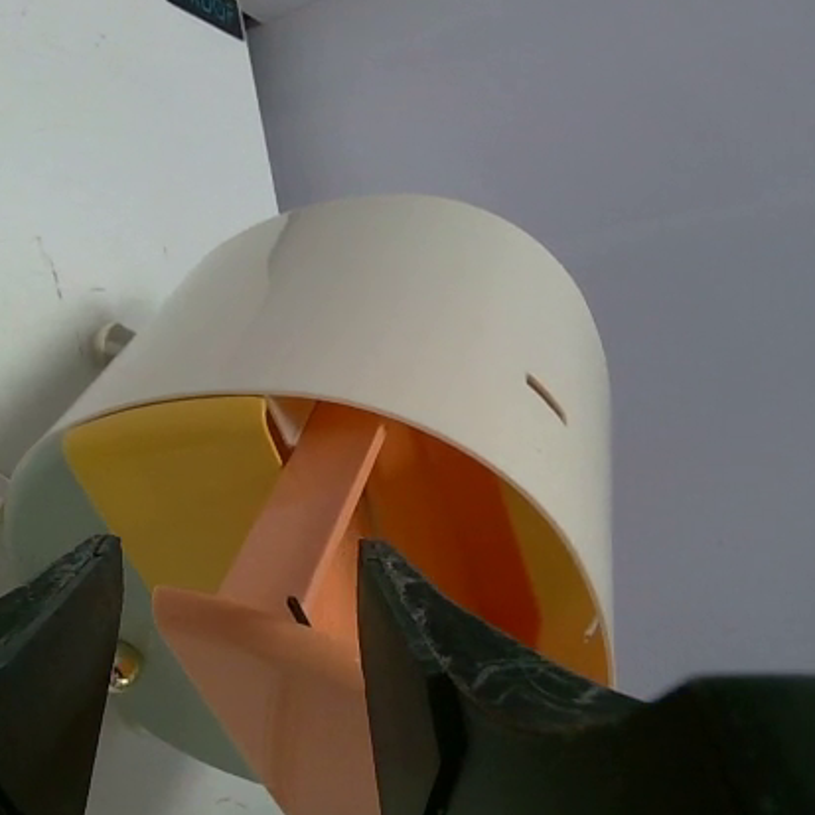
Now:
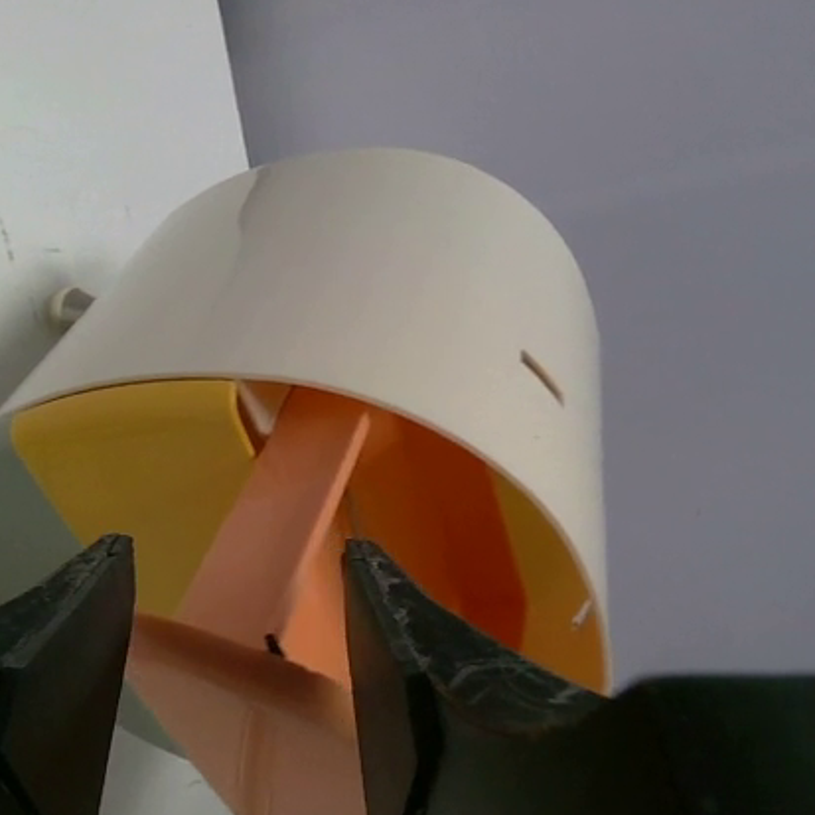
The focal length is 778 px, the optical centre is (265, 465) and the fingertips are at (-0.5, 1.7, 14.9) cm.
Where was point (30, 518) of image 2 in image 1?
[78, 526]
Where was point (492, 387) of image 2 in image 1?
[498, 405]
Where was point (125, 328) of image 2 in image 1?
[167, 353]
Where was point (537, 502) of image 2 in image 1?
[541, 510]
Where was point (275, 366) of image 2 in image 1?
[301, 384]
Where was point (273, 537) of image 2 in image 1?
[298, 532]
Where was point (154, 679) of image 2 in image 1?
[192, 656]
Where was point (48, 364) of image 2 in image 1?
[96, 387]
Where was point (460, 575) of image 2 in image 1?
[472, 577]
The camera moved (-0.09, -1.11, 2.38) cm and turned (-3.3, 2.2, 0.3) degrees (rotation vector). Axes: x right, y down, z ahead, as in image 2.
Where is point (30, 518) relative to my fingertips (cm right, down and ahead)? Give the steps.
Match in image 1: (78, 526)
Lens distortion: small
Without the rotation = (78, 526) rotated by (3.3, -2.2, -0.3) degrees = (47, 483)
Parallax in y = 483 - 518 = -35 px
Pixels from centre = 483 - 465 = 18 px
Depth = (focal length * move down - pixels from centre * move ahead) / parallax = (778 * (-1.11) - 18 * 2.38) / (-35) = (-863.58 - 42.84) / (-35) = -906.42 / (-35) = 25.9 cm
Right of the camera = (x - centre x) * depth / focal length = (30 - 265) * 25.9 / 778 = -7.8 cm
Down from the camera = (y - centre y) * depth / focal length = (518 - 465) * 25.9 / 778 = 1.8 cm
Offset = (right, down, depth) - fingertips = (-7.8, 1.8, 25.9) - (-0.5, 1.7, 14.9) = (-7.3, 0.1, 11.0) cm
Between the fingers? no
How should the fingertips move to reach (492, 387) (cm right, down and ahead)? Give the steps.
Match in image 1: (498, 405)
Lens distortion: small
Without the rotation = (498, 405) rotated by (3.3, -2.2, -0.3) degrees = (467, 359)
Parallax in y = 359 - 387 = -28 px
Pixels from centre = 359 - 465 = -106 px
Depth = (focal length * move down - pixels from centre * move ahead) / parallax = (778 * (-1.11) - (-106) * 2.38) / (-28) = (-863.58 - (-252.28)) / (-28) = -611.3 / (-28) = 21.8 cm
Right of the camera = (x - centre x) * depth / focal length = (492 - 265) * 21.8 / 778 = 6.4 cm
Down from the camera = (y - centre y) * depth / focal length = (387 - 465) * 21.8 / 778 = -2.2 cm
Offset = (right, down, depth) - fingertips = (6.4, -2.2, 21.8) - (-0.5, 1.7, 14.9) = (6.9, -3.9, 6.9) cm
Between the fingers? no
